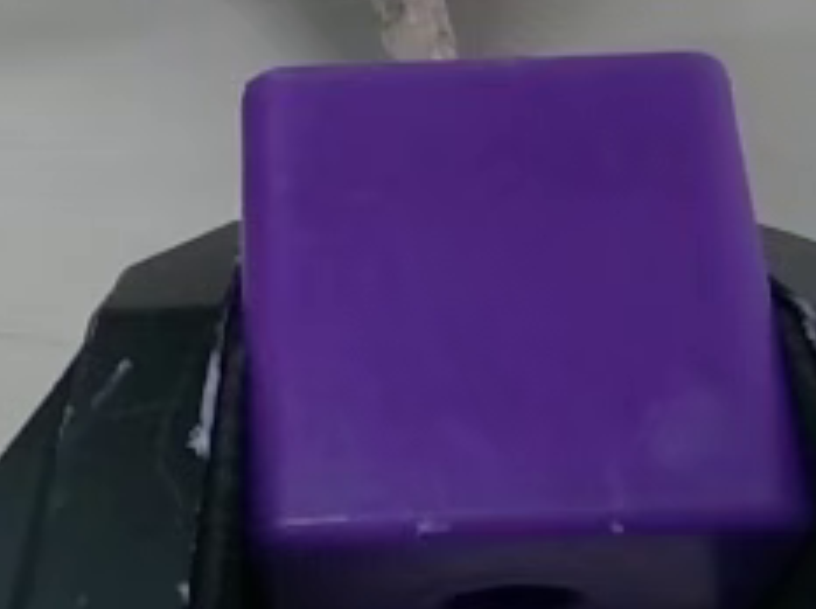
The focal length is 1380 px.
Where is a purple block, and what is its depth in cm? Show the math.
Location: (527, 432)
Edge pixels: (251, 376), (780, 356)
Apparent span = sqrt((780 - 251)^2 + (376 - 356)^2) = 529 px
True span: about 2.8 cm
Distance from the camera = focal length * true span / apparent span = 1380 * 2.8 / 529 = 7.3 cm
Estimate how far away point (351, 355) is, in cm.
7.2
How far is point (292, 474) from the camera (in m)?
0.069
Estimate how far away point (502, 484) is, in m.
0.068
